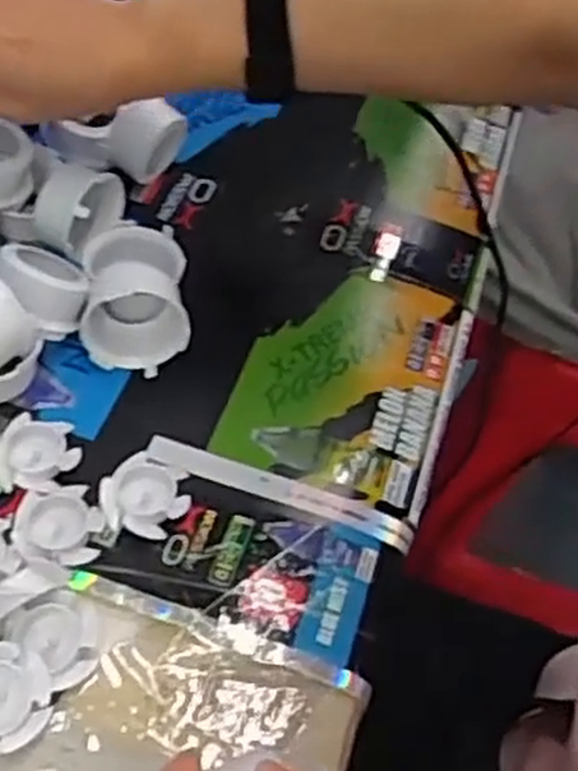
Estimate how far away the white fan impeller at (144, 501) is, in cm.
43.1
